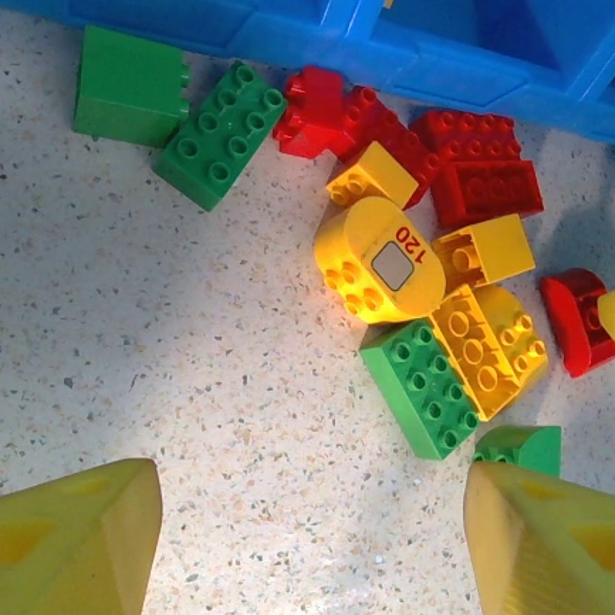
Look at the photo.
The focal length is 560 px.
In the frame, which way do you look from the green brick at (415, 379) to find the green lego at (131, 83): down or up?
up
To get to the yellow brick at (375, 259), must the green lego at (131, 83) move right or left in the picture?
right
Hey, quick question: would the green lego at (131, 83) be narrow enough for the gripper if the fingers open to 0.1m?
yes
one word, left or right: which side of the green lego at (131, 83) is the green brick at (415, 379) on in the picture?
right
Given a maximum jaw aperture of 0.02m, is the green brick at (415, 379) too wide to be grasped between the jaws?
yes
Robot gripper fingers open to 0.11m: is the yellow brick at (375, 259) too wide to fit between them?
no
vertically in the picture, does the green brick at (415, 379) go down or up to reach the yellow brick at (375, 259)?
up
